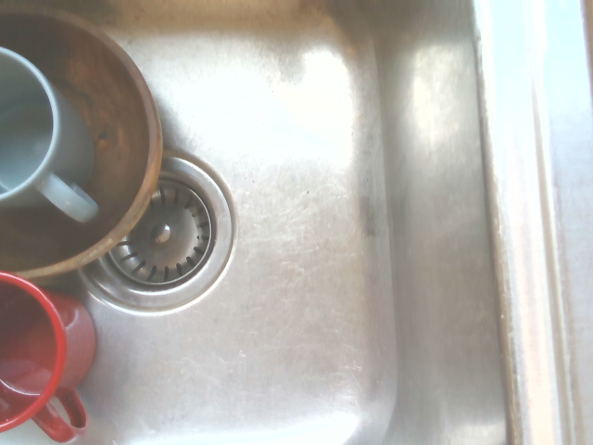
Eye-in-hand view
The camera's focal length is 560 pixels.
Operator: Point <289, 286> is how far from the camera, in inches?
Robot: 15.6
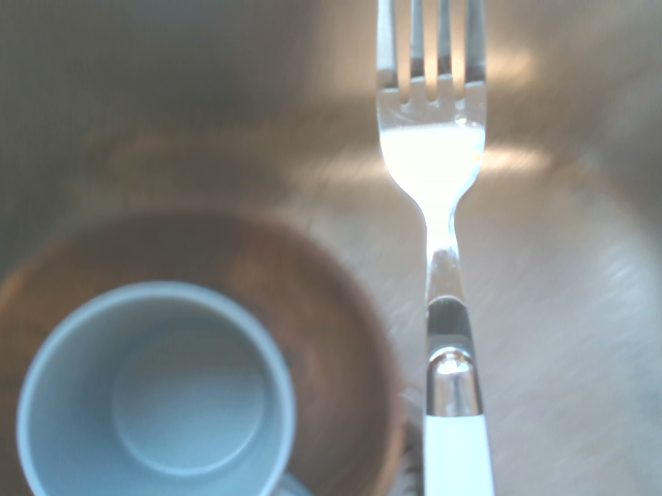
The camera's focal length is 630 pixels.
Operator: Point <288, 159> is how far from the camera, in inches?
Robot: 12.6
